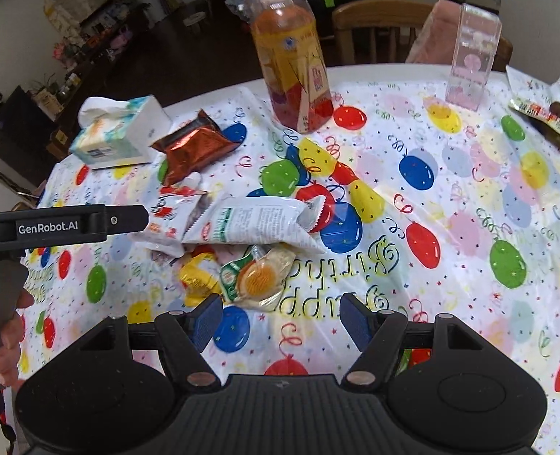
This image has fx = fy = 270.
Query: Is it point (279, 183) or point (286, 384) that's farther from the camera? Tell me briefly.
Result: Point (279, 183), by depth.
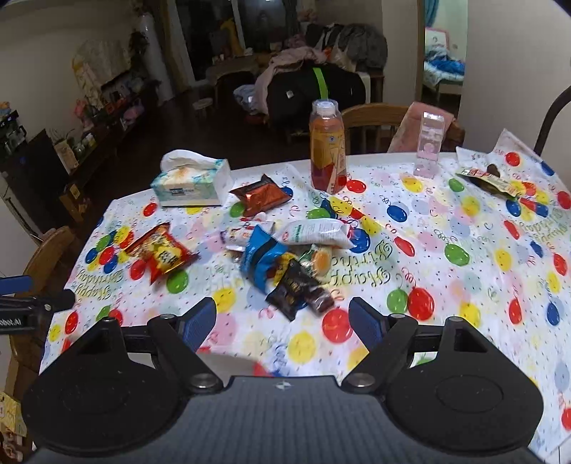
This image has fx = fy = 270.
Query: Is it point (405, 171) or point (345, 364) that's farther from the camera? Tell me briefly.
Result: Point (405, 171), by depth.
